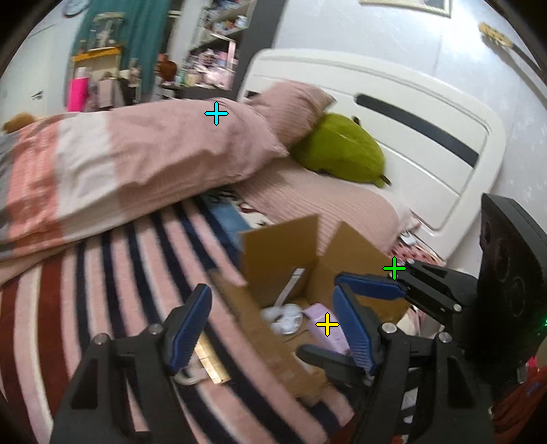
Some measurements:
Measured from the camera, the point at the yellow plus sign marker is 31 centimetres away.
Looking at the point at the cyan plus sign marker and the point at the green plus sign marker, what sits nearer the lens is the point at the green plus sign marker.
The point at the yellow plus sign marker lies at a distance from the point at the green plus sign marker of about 14 centimetres.
